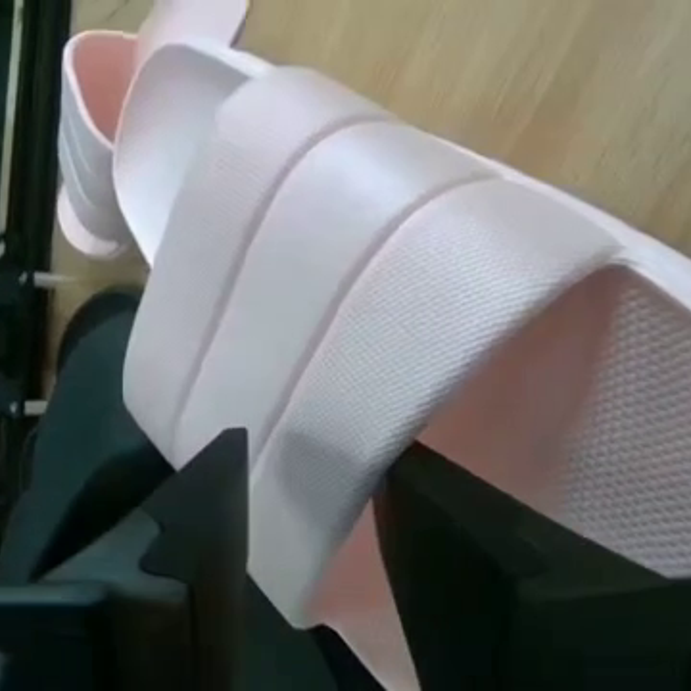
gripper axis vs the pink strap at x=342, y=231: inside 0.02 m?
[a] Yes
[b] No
b
